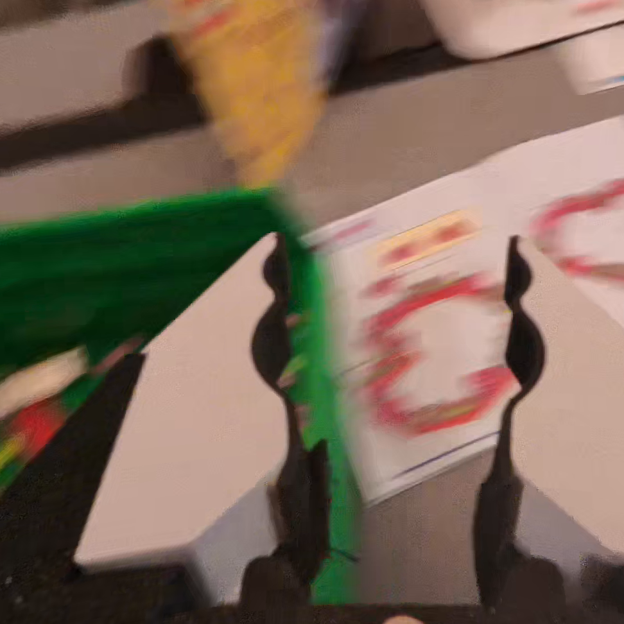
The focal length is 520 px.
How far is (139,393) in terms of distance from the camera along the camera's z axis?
9.0cm

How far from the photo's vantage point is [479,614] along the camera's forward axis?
0.170ft

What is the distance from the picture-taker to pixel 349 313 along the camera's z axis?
1.010ft

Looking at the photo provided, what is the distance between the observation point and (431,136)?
35.5 cm

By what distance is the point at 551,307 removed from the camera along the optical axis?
0.097 meters

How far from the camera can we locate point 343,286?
12.52 inches

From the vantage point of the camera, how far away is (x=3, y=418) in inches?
13.08

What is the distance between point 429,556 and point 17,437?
9.17 inches

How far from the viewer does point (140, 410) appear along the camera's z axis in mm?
86

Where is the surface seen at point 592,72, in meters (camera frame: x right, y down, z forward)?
(0.209, -0.178, 0.345)

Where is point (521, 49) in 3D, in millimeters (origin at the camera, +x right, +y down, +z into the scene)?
(165, -204, 371)

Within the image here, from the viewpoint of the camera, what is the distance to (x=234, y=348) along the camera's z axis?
96 millimetres

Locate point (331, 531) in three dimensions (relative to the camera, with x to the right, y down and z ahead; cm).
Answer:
(1.1, 8.9, 21.6)
